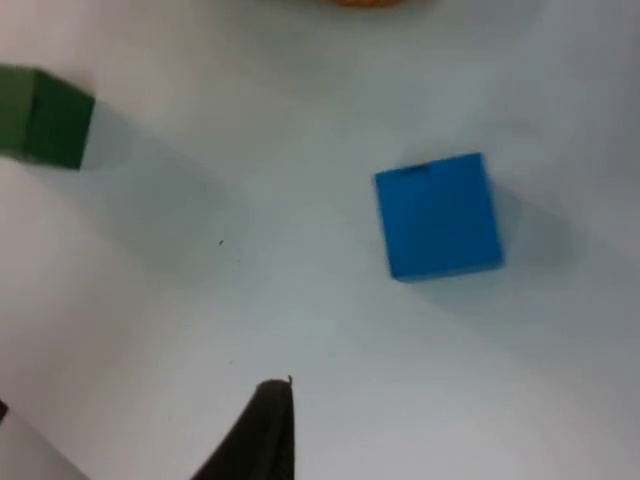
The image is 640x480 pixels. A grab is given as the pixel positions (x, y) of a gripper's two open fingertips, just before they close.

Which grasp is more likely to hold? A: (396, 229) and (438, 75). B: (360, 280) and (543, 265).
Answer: B

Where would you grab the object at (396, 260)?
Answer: [[368, 241], [516, 213]]

